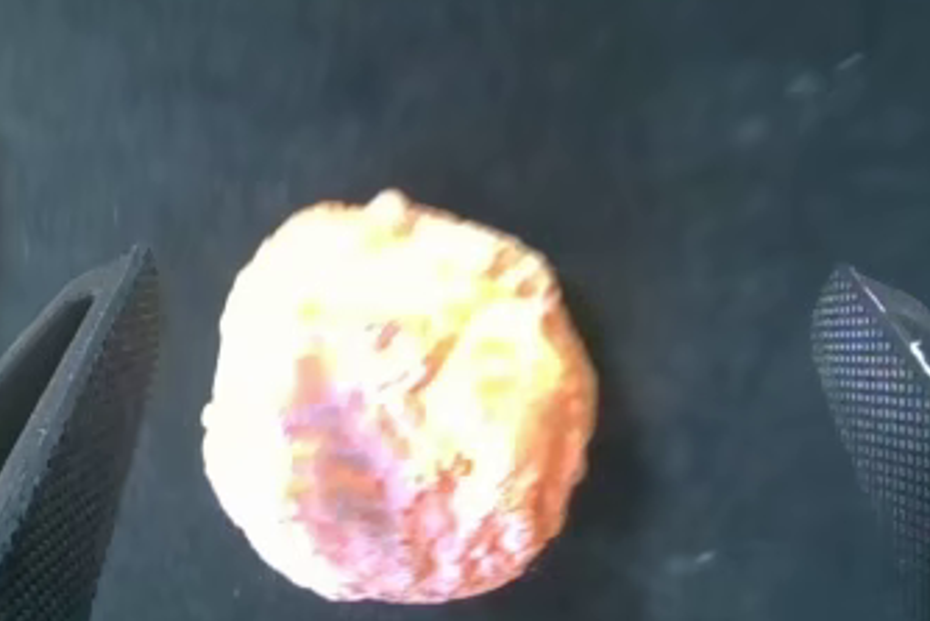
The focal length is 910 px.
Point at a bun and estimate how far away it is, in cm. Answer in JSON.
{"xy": [402, 399], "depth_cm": 14.9}
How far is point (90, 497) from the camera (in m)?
0.097
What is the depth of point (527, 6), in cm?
18.5
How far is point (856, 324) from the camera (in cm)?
11.8
